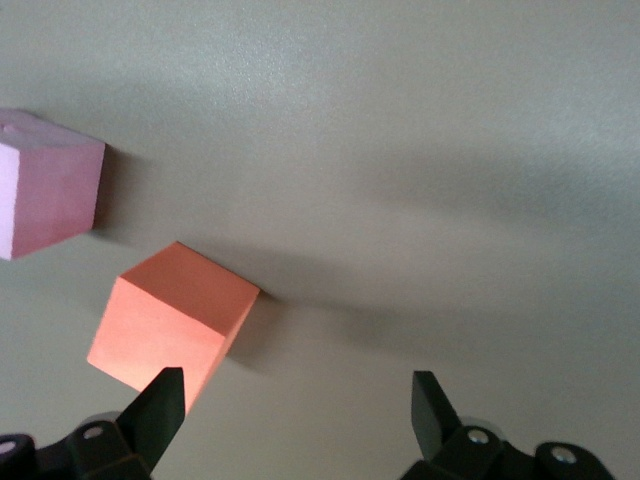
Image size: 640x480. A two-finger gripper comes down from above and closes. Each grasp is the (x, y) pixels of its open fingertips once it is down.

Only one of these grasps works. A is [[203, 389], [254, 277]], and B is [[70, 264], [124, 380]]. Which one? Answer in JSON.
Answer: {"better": "A", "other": "slips"}

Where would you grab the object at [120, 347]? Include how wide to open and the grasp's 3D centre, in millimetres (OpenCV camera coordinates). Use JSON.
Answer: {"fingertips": [[126, 248], [180, 369]], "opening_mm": 81, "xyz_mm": [-99, 40, 228]}

